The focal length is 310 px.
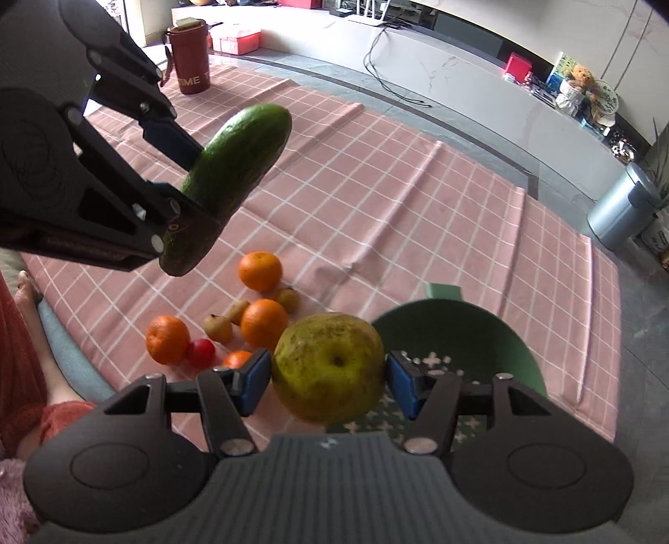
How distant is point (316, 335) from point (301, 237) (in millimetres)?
251

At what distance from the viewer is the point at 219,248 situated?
35.1 centimetres

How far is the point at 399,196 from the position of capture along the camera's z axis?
1.386 ft

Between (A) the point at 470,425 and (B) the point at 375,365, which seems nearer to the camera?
(B) the point at 375,365

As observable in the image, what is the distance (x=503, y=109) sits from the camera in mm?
1246

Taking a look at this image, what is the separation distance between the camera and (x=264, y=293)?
327 mm

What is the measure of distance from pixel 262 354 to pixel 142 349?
230 millimetres

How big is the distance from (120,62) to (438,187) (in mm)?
450

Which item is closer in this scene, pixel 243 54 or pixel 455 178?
pixel 455 178

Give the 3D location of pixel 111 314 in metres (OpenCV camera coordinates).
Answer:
(-0.248, 0.035, 0.295)

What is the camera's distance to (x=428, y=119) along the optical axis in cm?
132.3

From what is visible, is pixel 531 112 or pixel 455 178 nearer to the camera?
pixel 455 178

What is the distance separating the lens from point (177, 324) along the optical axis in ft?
0.858

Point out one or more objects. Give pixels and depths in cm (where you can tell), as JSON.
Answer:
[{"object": "green colander", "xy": [497, 334], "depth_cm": 25.4}, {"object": "grey bin", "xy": [623, 209]}, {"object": "red fruit", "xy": [199, 352], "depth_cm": 26.7}, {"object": "red tumbler", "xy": [190, 62], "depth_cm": 47.3}, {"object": "large yellow-green pear", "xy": [328, 366], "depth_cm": 12.4}]

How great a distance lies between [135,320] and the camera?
29.6 centimetres

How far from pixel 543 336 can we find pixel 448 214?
0.217 metres

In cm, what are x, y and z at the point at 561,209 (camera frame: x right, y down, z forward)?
(108.2, -34.2, 114.0)

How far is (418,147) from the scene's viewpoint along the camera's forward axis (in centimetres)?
49.5
